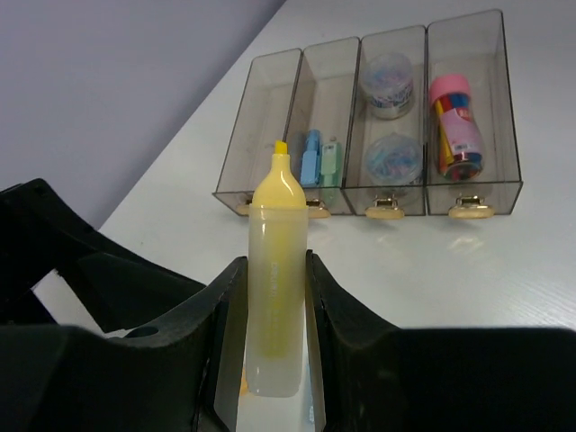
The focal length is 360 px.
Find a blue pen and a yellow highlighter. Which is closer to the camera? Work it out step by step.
Blue pen: at (310, 159), depth ~ 45.0 cm
Yellow highlighter: at (279, 209), depth ~ 13.5 cm
Comparison: 13.5 < 45.0
Closer to the camera: yellow highlighter
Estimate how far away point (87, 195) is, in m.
0.560
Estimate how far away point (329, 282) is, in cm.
11.1
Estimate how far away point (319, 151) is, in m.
0.458
